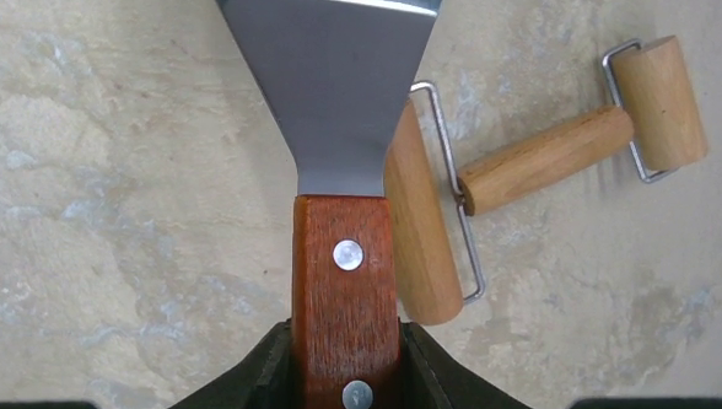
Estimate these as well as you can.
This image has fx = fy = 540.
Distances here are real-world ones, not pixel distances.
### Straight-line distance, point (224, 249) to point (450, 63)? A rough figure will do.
13 cm.

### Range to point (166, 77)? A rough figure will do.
20 cm.

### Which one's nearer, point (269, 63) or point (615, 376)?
Point (269, 63).

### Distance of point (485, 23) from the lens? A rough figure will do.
24 cm.

